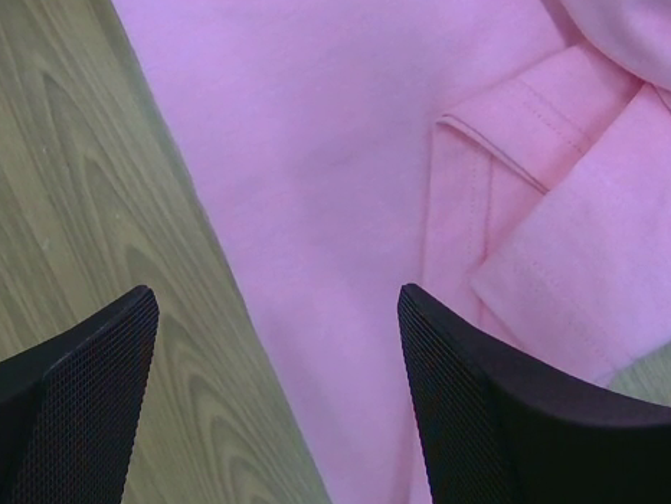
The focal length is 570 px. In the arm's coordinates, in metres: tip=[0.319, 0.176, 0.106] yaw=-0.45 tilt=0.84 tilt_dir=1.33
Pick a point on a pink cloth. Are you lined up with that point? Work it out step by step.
Pink cloth: pixel (470, 87)
Going straight down, the gripper lands at: (331, 257)
Gap right in the image ≈ 0.055 m
Gap up in the image ≈ 0.066 m
Image right, in the arm's axes = (cos(yaw), sin(yaw)) = (cos(-0.45), sin(-0.45)) = (0.900, -0.435)
Image up, in the arm's axes = (-sin(yaw), cos(yaw)) = (0.435, 0.900)
Move = gap right × image right + gap up × image up = 0.055 × (0.900, -0.435) + 0.066 × (0.435, 0.900) = (0.078, 0.035) m
New position = tip + move = (0.319, 0.176) + (0.078, 0.035) = (0.397, 0.211) m
Length of the move = √(0.078² + 0.035²) = 0.085 m
Lined up (within 0.02 m)? 0.085 ≥ 0.02, so no
